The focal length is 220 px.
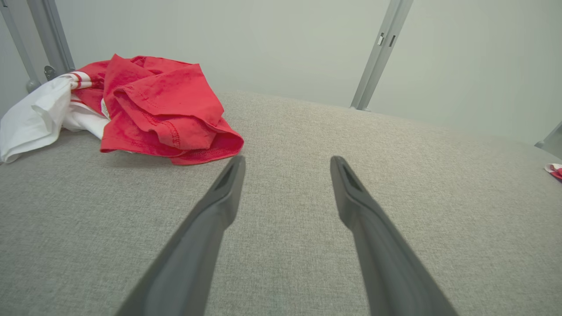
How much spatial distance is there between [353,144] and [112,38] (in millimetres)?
728

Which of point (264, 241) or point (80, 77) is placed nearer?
point (264, 241)

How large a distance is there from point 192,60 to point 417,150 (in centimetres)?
64.0

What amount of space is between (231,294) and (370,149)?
253 mm

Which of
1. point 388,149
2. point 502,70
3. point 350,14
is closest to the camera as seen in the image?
point 388,149

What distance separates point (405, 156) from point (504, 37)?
707 millimetres

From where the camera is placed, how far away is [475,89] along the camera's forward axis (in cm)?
74.0

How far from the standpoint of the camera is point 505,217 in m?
0.248

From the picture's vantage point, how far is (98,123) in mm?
237

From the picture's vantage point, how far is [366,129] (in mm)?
362

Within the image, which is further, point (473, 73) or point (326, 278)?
point (473, 73)

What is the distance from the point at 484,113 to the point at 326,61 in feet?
2.215

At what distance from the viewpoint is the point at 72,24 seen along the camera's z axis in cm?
55.8

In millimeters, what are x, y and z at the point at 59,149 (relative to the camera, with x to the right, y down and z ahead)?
(-241, -3, 218)

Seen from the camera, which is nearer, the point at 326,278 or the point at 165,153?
the point at 326,278

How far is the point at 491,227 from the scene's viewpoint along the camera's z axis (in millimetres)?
232

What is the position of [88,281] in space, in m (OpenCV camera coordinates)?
(-0.131, 0.088, 0.137)

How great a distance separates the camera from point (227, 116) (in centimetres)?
32.1

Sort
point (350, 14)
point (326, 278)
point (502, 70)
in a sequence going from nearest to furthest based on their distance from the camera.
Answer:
point (326, 278) → point (350, 14) → point (502, 70)

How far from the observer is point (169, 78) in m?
0.247

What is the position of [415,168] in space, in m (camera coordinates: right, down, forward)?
(0.183, 0.023, 0.293)

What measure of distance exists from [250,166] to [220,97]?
187 mm

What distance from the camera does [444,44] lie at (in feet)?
2.110
